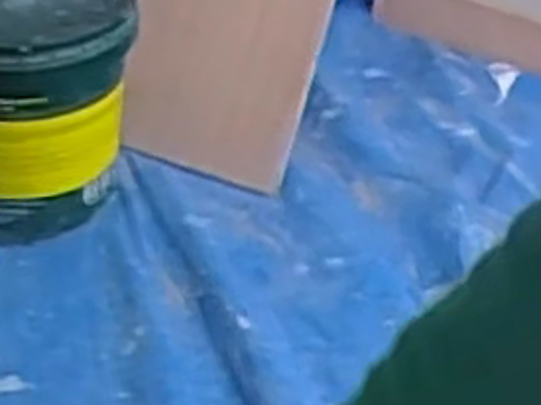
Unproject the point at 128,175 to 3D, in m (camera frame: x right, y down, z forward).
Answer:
(-0.198, -0.037, 1.764)

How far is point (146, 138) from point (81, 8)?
34.0cm

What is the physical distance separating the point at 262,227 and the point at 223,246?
6.0cm

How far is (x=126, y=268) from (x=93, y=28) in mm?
318

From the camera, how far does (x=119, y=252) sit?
1.64 m

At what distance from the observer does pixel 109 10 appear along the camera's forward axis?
4.964 ft

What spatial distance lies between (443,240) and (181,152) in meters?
0.40

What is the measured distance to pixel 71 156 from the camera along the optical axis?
158.1 cm

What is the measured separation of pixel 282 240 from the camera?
1.66m

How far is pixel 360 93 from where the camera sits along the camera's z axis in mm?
1937

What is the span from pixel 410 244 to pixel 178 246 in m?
0.30

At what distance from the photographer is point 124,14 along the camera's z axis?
1509mm

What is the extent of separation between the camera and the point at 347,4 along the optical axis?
6.815ft

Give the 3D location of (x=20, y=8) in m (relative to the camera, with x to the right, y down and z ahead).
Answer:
(-0.304, -0.237, 1.524)

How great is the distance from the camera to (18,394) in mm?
1440

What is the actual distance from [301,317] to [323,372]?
3.98 inches

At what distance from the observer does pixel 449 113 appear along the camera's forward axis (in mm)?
1924

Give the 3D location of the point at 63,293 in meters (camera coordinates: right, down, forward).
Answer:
(-0.259, 0.115, 1.574)
